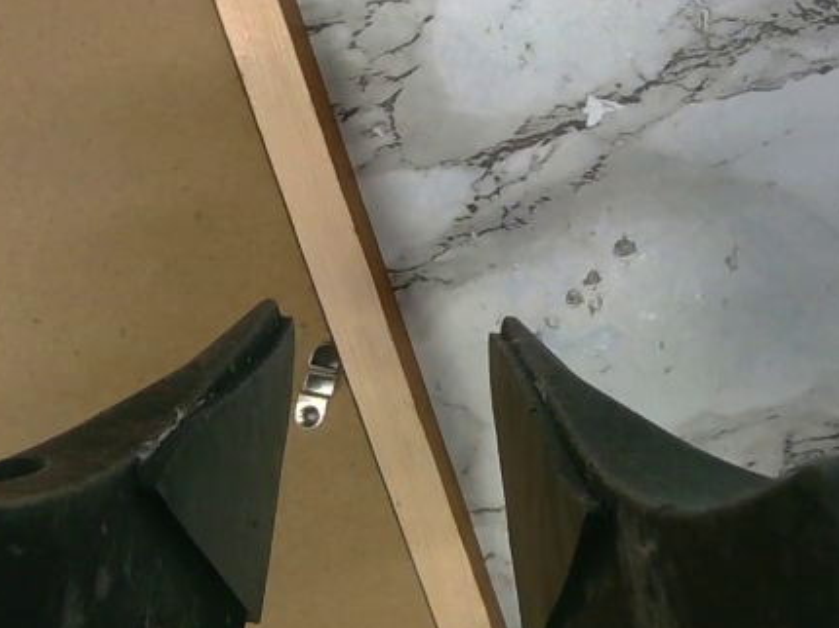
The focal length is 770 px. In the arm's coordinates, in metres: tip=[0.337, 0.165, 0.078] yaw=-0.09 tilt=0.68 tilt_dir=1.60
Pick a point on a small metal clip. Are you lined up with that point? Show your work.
Small metal clip: pixel (322, 367)
Going straight down, the gripper lands at: (420, 265)
Gap right in the image ≈ -0.027 m
Gap up in the image ≈ -0.030 m
Image right, in the arm's axes = (cos(yaw), sin(yaw)) = (cos(-0.09), sin(-0.09)) = (0.996, -0.090)
Image up, in the arm's axes = (-sin(yaw), cos(yaw)) = (0.090, 0.996)
Move = gap right * image right + gap up * image up = -0.027 * (0.996, -0.090) + (-0.030) * (0.090, 0.996) = (-0.030, -0.027) m
Goal = tip + move = (0.337, 0.165) + (-0.030, -0.027) = (0.307, 0.138) m
Distance to move = sqrt((-0.030)^2 + (-0.027)^2) = 0.040 m
Lined up (within 0.02 m)? 0.040 >= 0.02, so no
